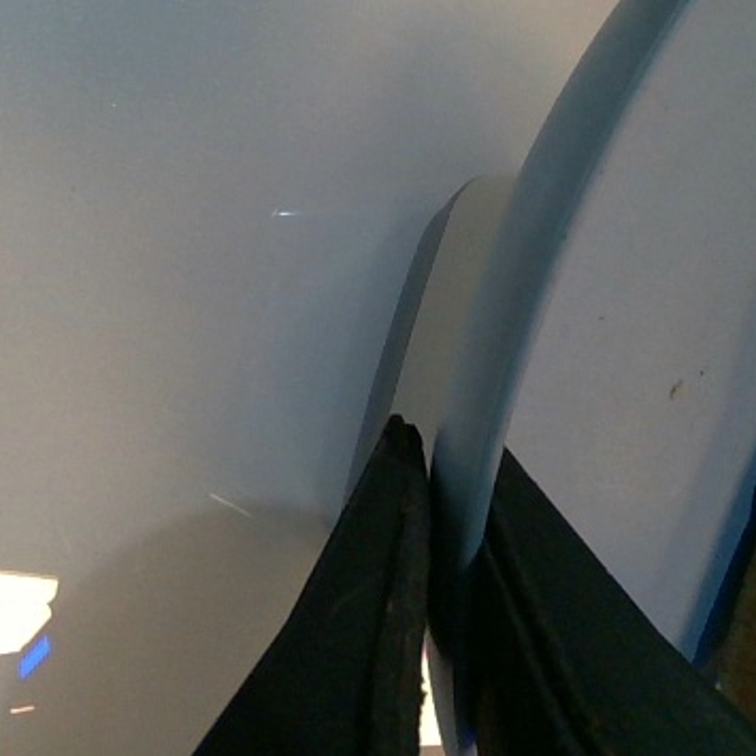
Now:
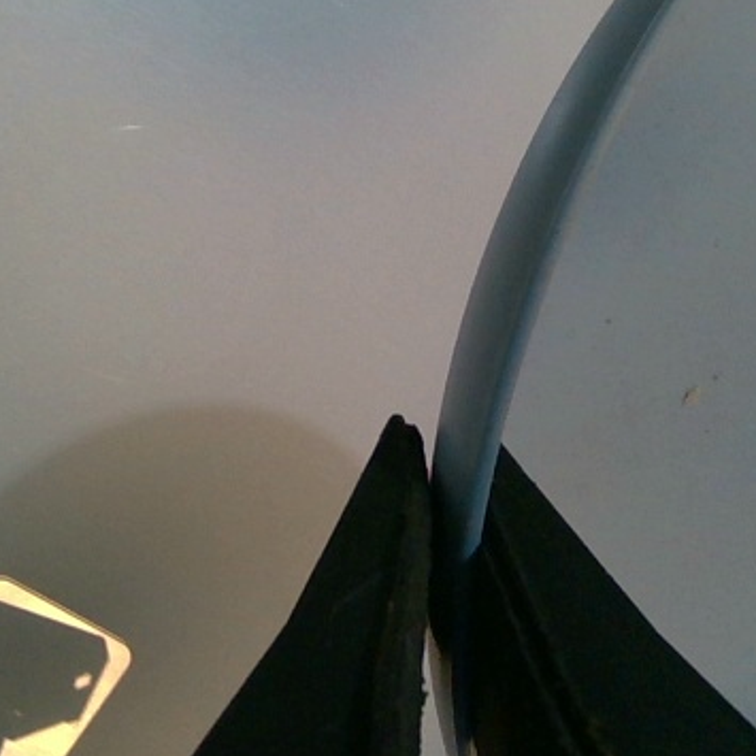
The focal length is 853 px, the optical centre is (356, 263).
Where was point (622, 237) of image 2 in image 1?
moved
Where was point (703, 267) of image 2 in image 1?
moved
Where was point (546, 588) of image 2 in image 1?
on the gripper
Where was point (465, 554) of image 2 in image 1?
on the gripper
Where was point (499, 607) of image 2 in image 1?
on the gripper
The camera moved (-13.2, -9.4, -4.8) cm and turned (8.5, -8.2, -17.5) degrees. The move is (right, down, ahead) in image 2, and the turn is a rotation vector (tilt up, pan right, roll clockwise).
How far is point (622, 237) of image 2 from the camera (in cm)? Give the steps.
Same point in image 1: it moved, so can't triangulate
Depth by eye ≈ 11.7 cm
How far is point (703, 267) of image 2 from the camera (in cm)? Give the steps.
Same point in image 1: it moved, so can't triangulate
Depth by eye ≈ 12.7 cm
